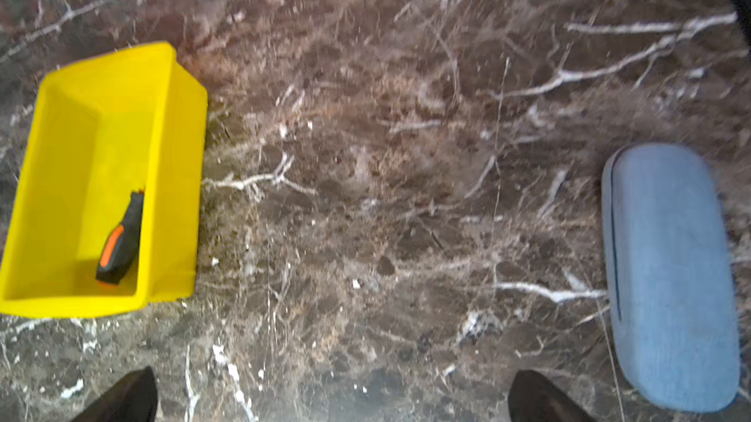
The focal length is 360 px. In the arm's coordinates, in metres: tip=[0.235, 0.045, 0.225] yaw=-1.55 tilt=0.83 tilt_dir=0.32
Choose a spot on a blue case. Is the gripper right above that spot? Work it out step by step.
Blue case: at (670, 276)
Going straight down, the gripper lands at: (407, 330)
Gap right in the image ≈ 0.168 m
Gap up in the image ≈ 0.033 m
Image right, in the arm's axes = (cos(yaw), sin(yaw)) = (cos(-1.55), sin(-1.55)) = (0.021, -1.000)
Image up, in the arm's axes = (-sin(yaw), cos(yaw)) = (1.000, 0.021)
Move = gap right · image right + gap up · image up = 0.168 · (0.021, -1.000) + 0.033 · (1.000, 0.021) = (0.037, -0.167) m
New position = tip + move = (0.235, 0.045) + (0.037, -0.167) = (0.272, -0.122) m
Distance to move = √(0.037² + (-0.167)²) = 0.171 m
Lined up (within 0.02 m)? 0.171 ≥ 0.02, so no
